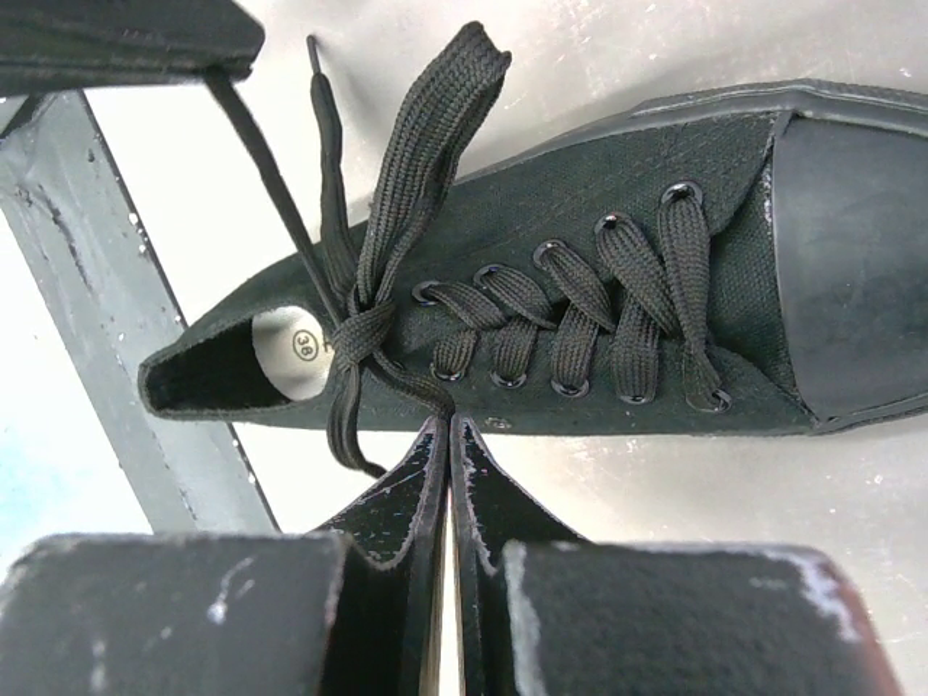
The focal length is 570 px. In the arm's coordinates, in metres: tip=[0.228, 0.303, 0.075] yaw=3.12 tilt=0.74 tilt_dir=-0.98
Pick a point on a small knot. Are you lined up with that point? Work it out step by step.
Small knot: at (363, 332)
Spot straight below the gripper: (469, 414)
Gap right in the image ~ -0.017 m
Gap up in the image ~ 0.028 m
Image right, in the arm's axes = (cos(yaw), sin(yaw)) = (cos(3.12), sin(3.12)) = (-1.000, 0.022)
Image up, in the arm's axes = (-sin(yaw), cos(yaw)) = (-0.022, -1.000)
Move = gap right * image right + gap up * image up = -0.017 * (-1.000, 0.022) + 0.028 * (-0.022, -1.000) = (0.016, -0.028) m
Target = tip + move = (0.228, 0.303) + (0.016, -0.028) = (0.244, 0.275) m
Distance to move = sqrt(0.016**2 + (-0.028)**2) = 0.032 m
Lined up (within 0.02 m)? 0.032 >= 0.02, so no
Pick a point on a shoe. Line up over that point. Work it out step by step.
Shoe: at (701, 264)
Spot straight below the gripper: (469, 414)
Gap right in the image ~ 0.055 m
Gap up in the image ~ 0.046 m
Image right, in the arm's axes = (cos(yaw), sin(yaw)) = (cos(3.12), sin(3.12)) = (-1.000, 0.022)
Image up, in the arm's axes = (-sin(yaw), cos(yaw)) = (-0.022, -1.000)
Move = gap right * image right + gap up * image up = 0.055 * (-1.000, 0.022) + 0.046 * (-0.022, -1.000) = (-0.056, -0.045) m
Target = tip + move = (0.228, 0.303) + (-0.056, -0.045) = (0.172, 0.258) m
Distance to move = sqrt((-0.056)**2 + (-0.045)**2) = 0.072 m
Lined up before the move (within 0.02 m)? 0.072 >= 0.02, so no
